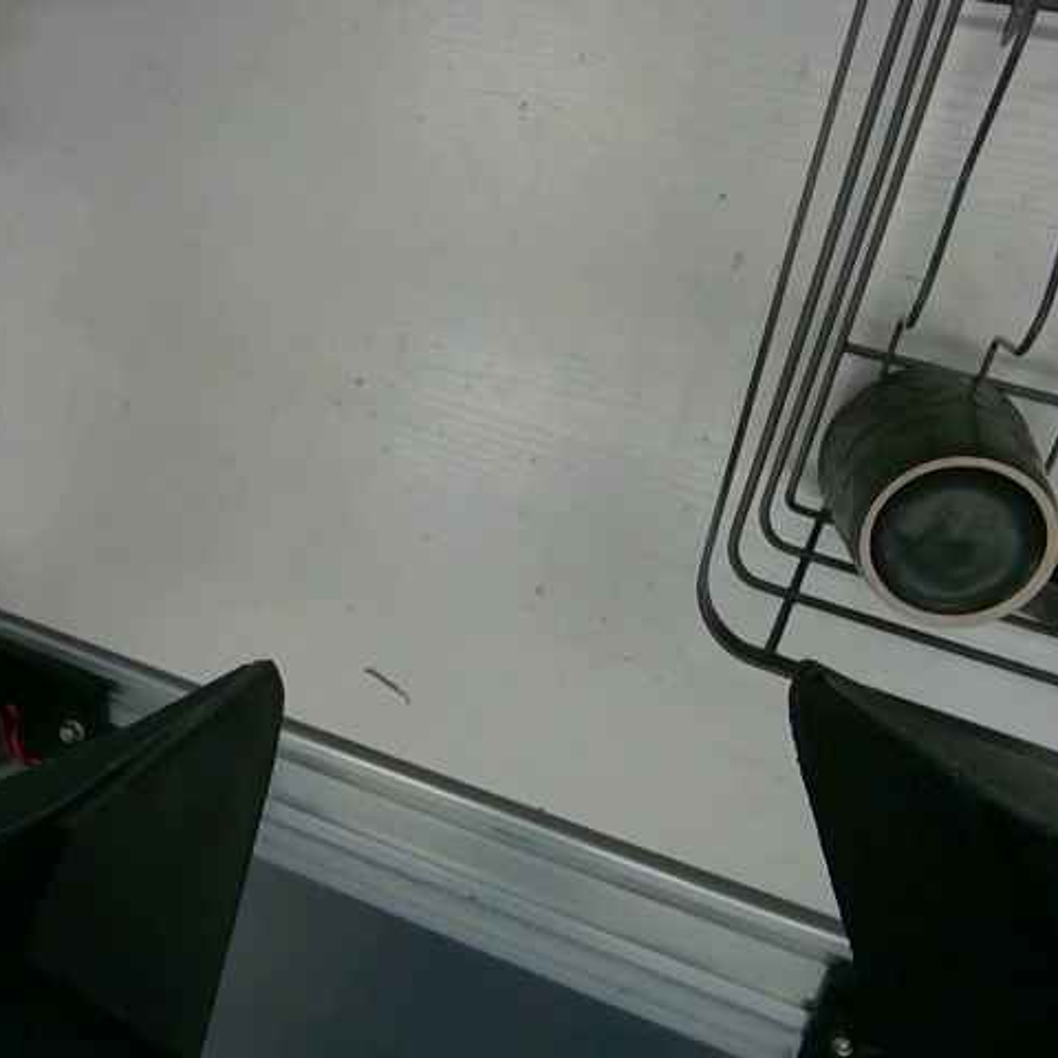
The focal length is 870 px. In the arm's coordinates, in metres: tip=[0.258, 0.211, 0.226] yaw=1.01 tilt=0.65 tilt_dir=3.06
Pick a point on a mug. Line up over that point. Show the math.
Mug: at (931, 474)
Where the gripper would land: (716, 430)
Gap right in the image: about 0.071 m
Gap up in the image: about 0.011 m, after correcting for the viewing angle (in raw pixels, the point is below the landing spot)
Image right, in the arm's axes = (cos(yaw), sin(yaw)) = (cos(1.01), sin(1.01)) = (0.532, 0.847)
Image up, in the arm's axes = (-sin(yaw), cos(yaw)) = (-0.847, 0.532)
Move = gap right * image right + gap up * image up = 0.071 * (0.532, 0.847) + 0.011 * (-0.847, 0.532) = (0.028, 0.066) m
Target = tip + move = (0.258, 0.211) + (0.028, 0.066) = (0.286, 0.277) m
Length of the move = sqrt(0.028^2 + 0.066^2) = 0.072 m
Already lined up (within 0.02 m)? 0.072 >= 0.02, so no
